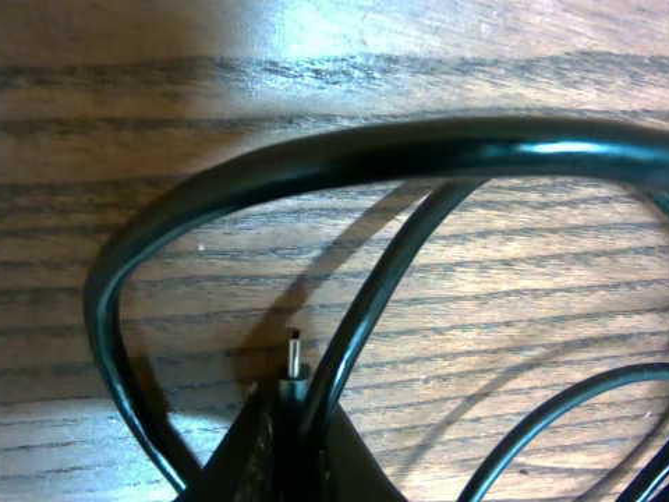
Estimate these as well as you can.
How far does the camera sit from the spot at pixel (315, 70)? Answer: around 7.5 cm
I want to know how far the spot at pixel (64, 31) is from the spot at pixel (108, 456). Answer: around 7.8 cm
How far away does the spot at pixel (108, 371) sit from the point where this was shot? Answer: around 7.8 cm
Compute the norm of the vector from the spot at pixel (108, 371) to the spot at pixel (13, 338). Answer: around 1.7 cm
